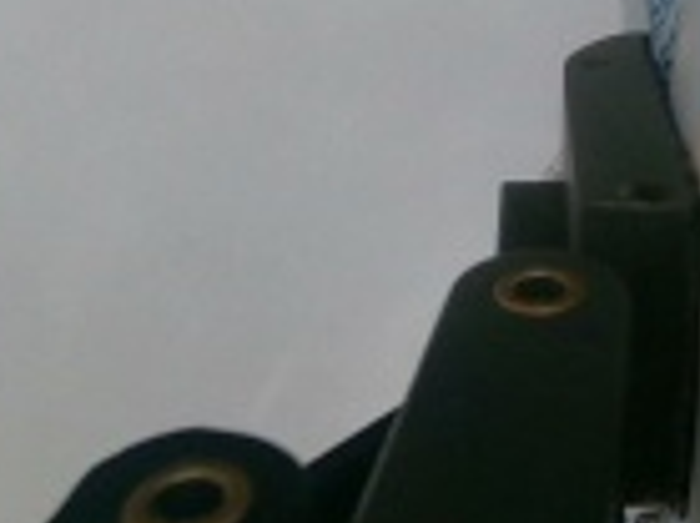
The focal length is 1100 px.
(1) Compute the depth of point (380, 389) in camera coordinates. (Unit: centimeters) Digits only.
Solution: 22.5
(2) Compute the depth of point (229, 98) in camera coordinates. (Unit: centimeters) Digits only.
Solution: 24.0
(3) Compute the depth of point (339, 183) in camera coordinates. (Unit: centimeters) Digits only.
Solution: 23.5
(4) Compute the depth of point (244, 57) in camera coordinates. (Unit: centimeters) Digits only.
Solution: 24.1
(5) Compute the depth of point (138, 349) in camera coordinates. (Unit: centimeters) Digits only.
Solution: 22.9
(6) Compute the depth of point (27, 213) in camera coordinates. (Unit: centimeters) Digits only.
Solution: 23.5
